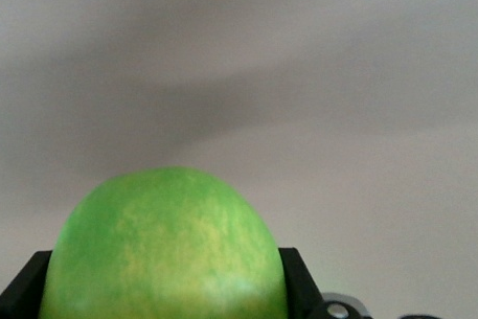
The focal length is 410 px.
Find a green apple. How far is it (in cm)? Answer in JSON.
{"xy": [164, 272], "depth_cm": 10.9}
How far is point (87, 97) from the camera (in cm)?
26.7
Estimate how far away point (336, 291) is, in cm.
38.3
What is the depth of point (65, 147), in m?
0.297
